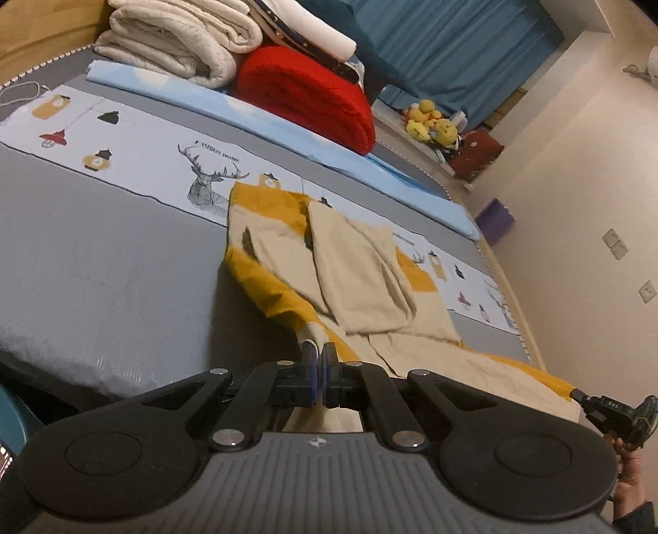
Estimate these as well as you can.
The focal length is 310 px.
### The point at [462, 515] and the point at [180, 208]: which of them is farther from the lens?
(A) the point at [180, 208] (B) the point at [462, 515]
A

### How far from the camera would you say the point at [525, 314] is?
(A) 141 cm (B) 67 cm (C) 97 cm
A

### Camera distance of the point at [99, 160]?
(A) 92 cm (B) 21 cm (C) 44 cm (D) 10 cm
C

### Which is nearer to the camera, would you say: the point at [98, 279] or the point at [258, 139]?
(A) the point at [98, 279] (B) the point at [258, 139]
A

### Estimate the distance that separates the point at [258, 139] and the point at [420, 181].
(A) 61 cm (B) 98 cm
B

